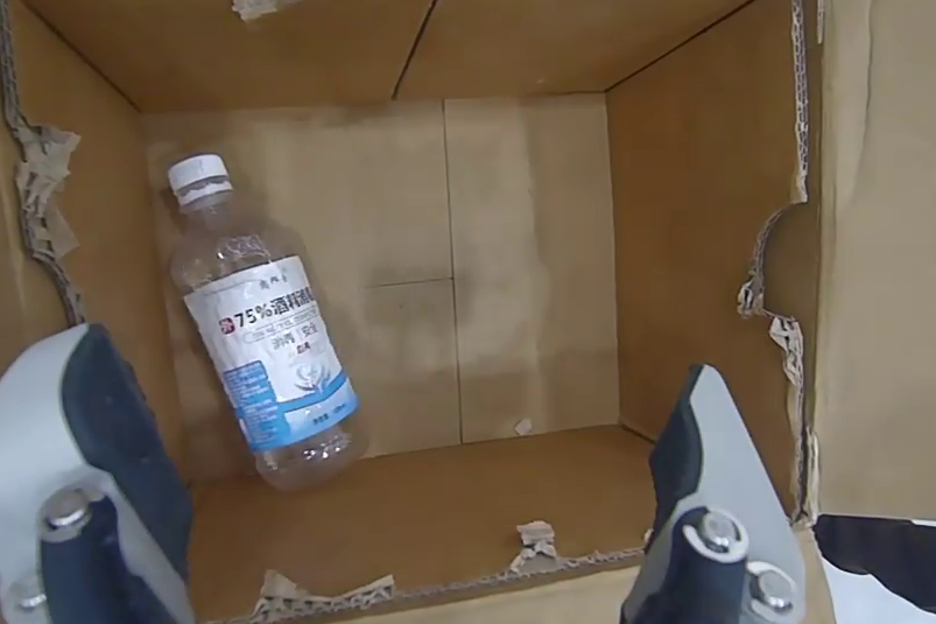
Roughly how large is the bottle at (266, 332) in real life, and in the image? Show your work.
Actual span ≈ 18.0 cm
Edge pixels: (189, 158), (330, 476)
Apparent span = √((330 - 189)² + (476 - 158)²) = 348 px
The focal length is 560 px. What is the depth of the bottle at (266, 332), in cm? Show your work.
Distance from the camera = focal length × actual span / apparent span = 560 × 18.0 / 348 = 29.0 cm
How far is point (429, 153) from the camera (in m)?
0.352
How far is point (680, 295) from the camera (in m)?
0.320
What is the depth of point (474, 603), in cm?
21.7
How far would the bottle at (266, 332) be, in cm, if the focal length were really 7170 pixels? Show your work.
Distance from the camera = focal length × actual span / apparent span = 7170 × 18.0 / 348 = 370.9 cm
